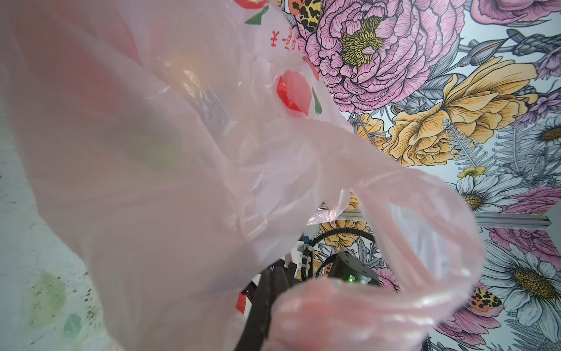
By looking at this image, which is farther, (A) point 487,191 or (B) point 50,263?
(A) point 487,191

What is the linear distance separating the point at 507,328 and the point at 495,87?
72.3 centimetres

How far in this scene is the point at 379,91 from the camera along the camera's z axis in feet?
1.750

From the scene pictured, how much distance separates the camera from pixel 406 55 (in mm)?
461

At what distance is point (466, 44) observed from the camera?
0.427 metres

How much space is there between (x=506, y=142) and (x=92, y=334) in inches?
38.47

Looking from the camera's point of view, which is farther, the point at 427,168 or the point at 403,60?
the point at 427,168

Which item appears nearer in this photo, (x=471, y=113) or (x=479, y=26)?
(x=479, y=26)

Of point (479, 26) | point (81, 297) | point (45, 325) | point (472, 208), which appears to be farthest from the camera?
point (472, 208)

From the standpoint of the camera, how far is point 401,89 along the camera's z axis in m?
0.521

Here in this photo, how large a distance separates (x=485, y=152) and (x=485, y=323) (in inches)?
21.16

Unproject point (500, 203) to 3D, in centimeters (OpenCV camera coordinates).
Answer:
(87.6, 12.0, 76.3)

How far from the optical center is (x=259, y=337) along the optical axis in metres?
0.058

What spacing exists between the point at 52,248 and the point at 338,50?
0.575 metres

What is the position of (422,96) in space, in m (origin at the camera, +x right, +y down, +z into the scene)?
(0.396, -0.184, 0.525)

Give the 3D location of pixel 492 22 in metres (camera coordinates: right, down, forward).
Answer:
(0.440, -0.277, 0.396)

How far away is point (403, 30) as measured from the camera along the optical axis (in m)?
0.428

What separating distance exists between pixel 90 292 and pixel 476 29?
75.4 centimetres

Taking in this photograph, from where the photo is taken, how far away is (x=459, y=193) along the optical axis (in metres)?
0.766

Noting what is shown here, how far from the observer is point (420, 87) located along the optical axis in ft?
1.672

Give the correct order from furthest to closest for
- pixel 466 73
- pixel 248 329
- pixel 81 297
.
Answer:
pixel 466 73 → pixel 81 297 → pixel 248 329

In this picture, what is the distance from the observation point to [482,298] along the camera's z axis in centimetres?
69.9

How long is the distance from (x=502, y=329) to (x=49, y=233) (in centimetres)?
113.8
